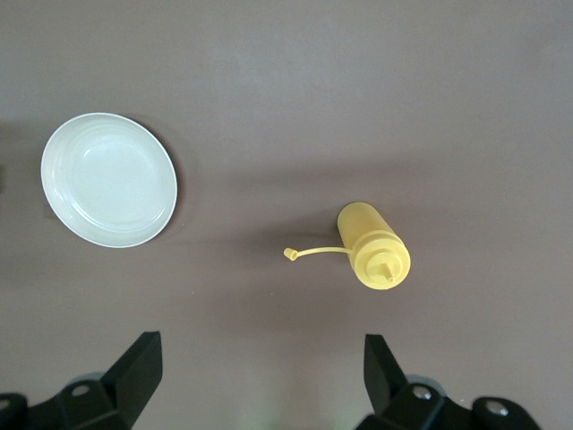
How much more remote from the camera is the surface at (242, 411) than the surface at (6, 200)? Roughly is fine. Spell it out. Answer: Ten centimetres.
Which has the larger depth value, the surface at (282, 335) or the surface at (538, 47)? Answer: The surface at (282, 335).
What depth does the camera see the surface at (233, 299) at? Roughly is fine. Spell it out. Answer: Fifty-eight centimetres.
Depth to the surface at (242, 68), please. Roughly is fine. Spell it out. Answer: Forty-eight centimetres.
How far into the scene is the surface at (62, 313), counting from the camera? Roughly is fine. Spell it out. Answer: Fifty-nine centimetres.
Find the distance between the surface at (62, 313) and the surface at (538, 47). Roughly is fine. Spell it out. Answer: Eighty-four centimetres.
